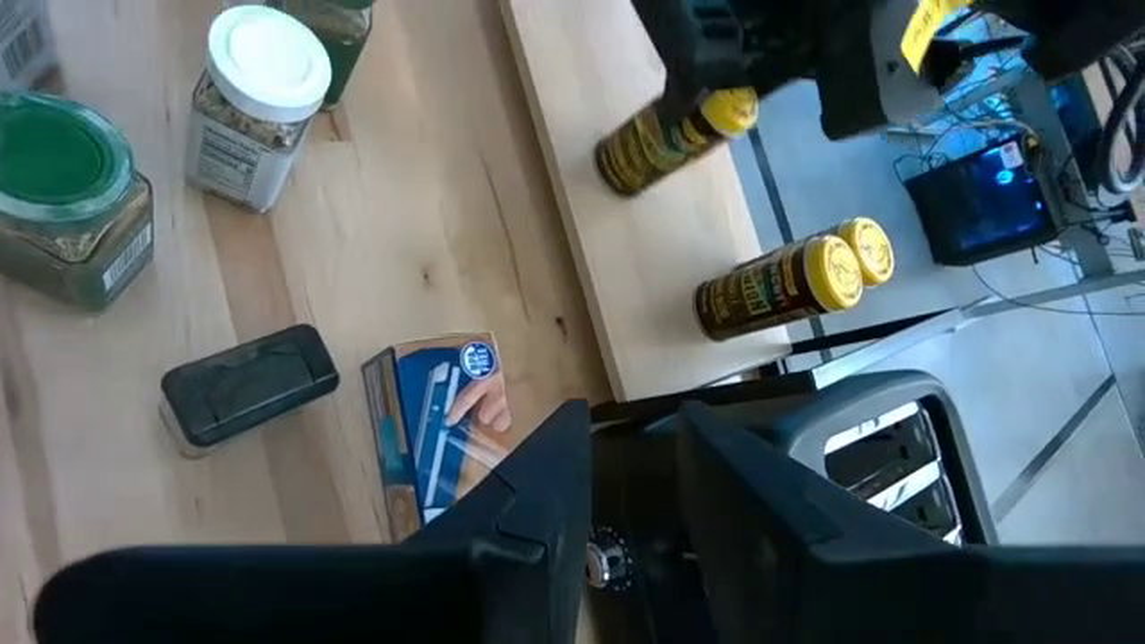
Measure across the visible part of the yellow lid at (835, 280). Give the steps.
True size ≈ 4.8 cm
Edge pixels: (825, 236), (843, 309)
Apparent size = √((843 - 825)² + (309 - 236)²) = 75 px
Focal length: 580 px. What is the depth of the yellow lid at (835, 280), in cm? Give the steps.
Depth = focal length × true size / apparent size = 580 × 4.8 / 75 = 37.1 cm
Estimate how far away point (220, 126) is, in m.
0.245
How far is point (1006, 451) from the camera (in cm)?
288.6
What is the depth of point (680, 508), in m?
0.306
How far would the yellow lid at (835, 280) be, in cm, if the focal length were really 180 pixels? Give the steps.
Depth = focal length × true size / apparent size = 180 × 4.8 / 75 = 11.5 cm
